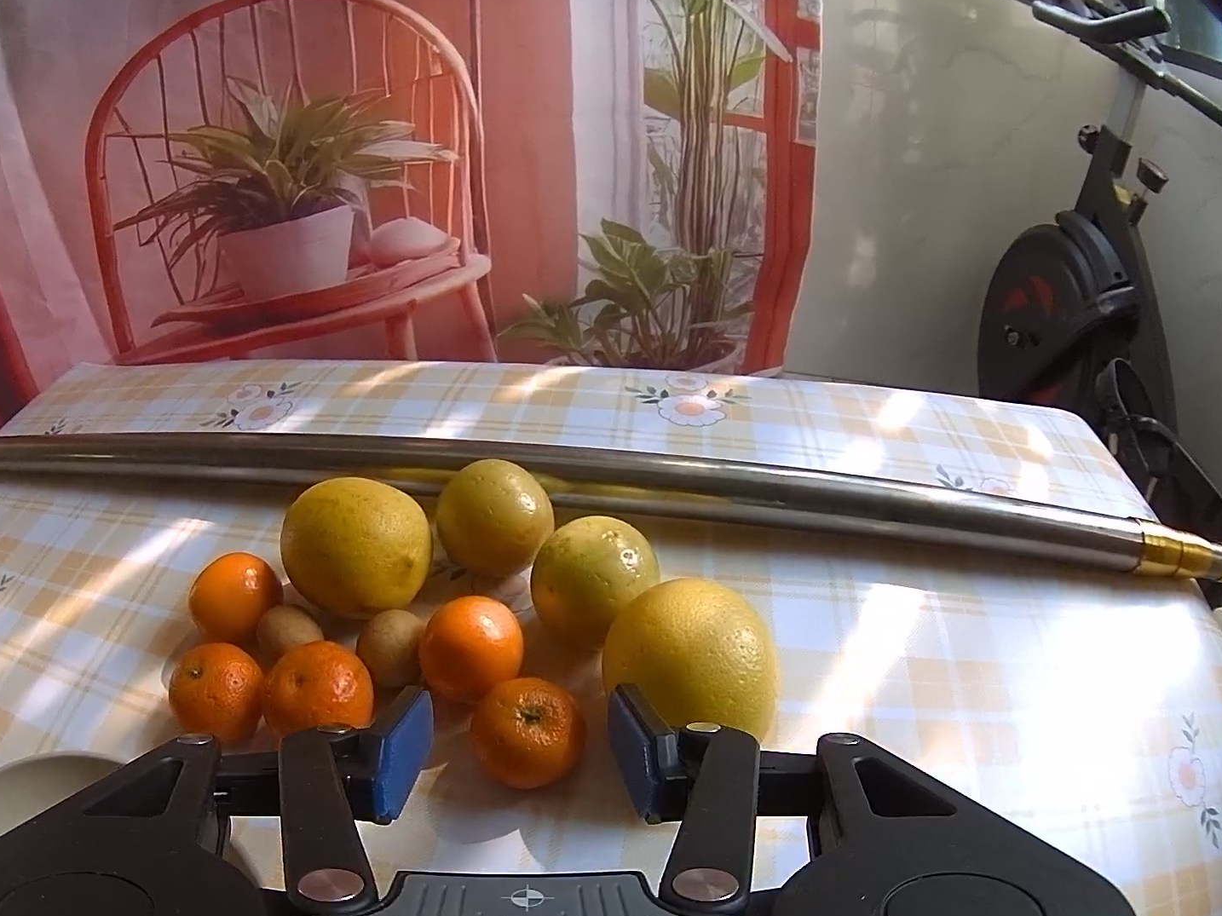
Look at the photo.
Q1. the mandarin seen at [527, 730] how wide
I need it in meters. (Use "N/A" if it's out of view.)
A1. 0.036

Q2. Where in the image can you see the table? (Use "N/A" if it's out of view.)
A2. [975, 679]

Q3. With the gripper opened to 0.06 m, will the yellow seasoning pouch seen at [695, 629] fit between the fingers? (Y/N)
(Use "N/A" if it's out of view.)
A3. N/A

